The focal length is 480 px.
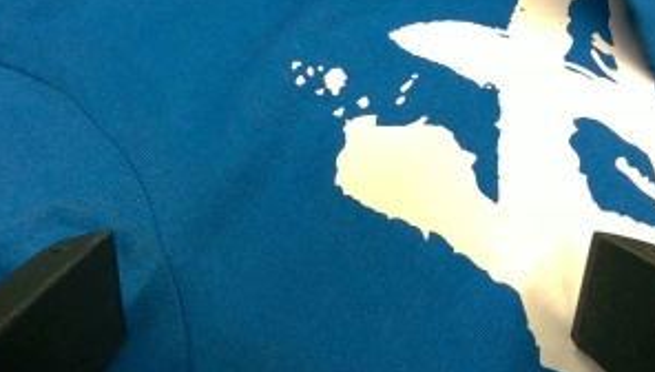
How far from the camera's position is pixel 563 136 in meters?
0.122

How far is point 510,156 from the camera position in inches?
4.65

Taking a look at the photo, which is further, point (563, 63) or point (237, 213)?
point (563, 63)

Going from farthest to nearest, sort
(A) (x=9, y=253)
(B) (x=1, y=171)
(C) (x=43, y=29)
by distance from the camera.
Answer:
1. (C) (x=43, y=29)
2. (B) (x=1, y=171)
3. (A) (x=9, y=253)

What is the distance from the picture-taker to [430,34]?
0.139 metres

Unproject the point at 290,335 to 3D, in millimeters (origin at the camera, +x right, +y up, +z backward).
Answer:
(-7, -29, -93)

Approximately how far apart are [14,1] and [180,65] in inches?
2.15

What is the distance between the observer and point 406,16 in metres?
0.142

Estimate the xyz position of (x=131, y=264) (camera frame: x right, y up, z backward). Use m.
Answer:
(-0.041, -0.017, -0.099)

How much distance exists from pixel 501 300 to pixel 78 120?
0.107 m

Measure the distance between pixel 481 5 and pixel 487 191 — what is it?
0.064 meters

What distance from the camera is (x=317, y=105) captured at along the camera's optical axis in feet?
0.405

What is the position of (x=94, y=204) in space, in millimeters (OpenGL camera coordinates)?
(-53, -4, -106)

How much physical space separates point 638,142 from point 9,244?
0.144m

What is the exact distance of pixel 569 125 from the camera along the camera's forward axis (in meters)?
0.124

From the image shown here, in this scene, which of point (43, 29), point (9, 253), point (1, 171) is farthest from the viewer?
point (43, 29)

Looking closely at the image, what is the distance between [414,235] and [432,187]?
0.014 m

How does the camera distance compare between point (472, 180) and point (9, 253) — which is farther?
point (472, 180)

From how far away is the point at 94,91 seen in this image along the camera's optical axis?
0.122 m

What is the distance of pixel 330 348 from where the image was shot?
92 mm

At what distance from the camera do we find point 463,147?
0.119 meters

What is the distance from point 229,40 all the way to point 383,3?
1.84 inches

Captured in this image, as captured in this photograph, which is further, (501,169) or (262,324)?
(501,169)
